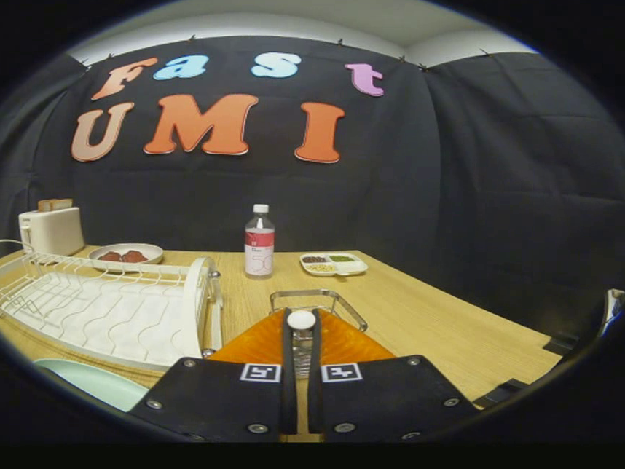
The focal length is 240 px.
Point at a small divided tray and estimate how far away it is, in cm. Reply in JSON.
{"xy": [325, 264], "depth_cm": 59.3}
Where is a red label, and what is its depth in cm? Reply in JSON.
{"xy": [257, 239], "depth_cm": 48.0}
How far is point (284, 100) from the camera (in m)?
0.67
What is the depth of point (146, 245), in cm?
59.3
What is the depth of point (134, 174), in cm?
60.8
